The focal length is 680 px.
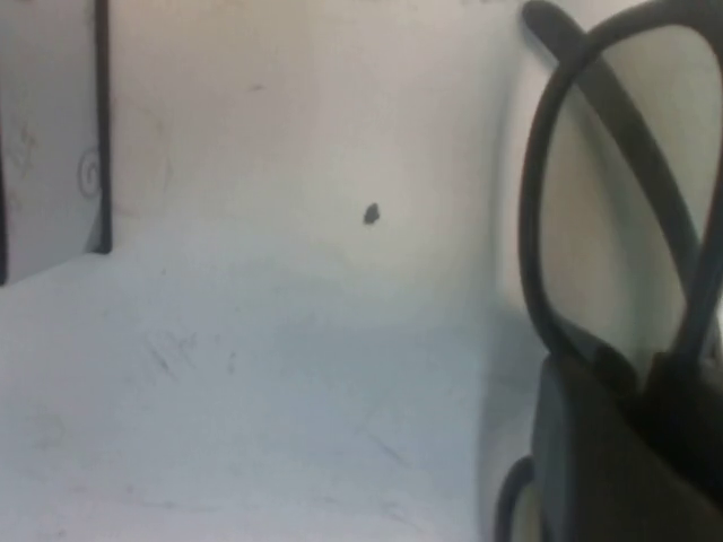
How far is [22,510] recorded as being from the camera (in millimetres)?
162

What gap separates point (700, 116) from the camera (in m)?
0.124

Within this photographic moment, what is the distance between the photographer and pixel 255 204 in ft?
0.451

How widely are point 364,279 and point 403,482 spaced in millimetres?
45

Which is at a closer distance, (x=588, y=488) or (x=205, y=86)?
(x=588, y=488)

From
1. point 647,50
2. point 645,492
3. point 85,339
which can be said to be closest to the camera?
point 645,492

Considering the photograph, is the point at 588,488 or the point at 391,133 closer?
the point at 588,488

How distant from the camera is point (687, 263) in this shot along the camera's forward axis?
0.418ft

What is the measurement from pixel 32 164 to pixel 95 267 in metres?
0.028

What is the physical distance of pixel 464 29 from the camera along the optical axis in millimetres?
124

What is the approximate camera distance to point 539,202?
0.130 meters

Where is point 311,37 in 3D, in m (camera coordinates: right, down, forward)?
(-0.009, -0.046, 0.128)

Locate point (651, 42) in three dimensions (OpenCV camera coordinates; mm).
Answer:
(51, -43, 122)

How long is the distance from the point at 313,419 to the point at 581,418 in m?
0.067

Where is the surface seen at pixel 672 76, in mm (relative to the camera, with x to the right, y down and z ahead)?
(56, -37, 123)

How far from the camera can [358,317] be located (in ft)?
0.460

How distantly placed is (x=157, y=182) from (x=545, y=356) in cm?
8.5

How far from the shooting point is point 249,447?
150mm

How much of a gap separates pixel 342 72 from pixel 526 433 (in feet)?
0.265

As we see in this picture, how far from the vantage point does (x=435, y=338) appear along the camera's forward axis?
0.139m

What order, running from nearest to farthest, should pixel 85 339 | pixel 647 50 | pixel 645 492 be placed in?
pixel 645 492 → pixel 647 50 → pixel 85 339

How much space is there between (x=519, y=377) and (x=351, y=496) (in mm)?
45
